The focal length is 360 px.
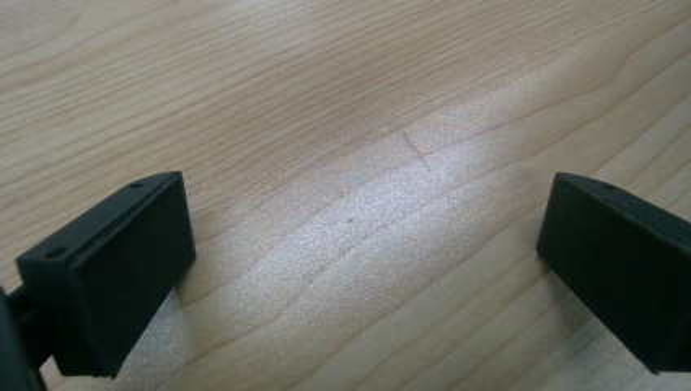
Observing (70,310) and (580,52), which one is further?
(580,52)

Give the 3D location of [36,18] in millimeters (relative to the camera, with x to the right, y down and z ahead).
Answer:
(-110, -63, 125)

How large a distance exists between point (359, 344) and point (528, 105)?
92mm

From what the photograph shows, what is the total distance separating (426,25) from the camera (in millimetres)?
128

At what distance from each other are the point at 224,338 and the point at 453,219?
0.224ft

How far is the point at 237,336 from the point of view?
8.7 centimetres

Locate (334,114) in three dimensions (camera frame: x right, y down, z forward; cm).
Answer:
(-0.3, -2.6, 11.2)

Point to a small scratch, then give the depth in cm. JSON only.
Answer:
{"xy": [416, 150], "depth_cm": 10.8}

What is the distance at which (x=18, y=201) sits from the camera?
0.326 ft

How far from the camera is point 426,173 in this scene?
10.5 centimetres

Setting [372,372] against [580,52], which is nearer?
[372,372]

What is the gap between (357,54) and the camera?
0.401 ft

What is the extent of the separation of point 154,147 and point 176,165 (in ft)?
0.033

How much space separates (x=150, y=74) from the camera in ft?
0.384

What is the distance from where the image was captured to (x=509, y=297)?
92 millimetres

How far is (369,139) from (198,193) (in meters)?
0.053

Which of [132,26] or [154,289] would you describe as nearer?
[154,289]

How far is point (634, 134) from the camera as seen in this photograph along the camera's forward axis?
0.367ft
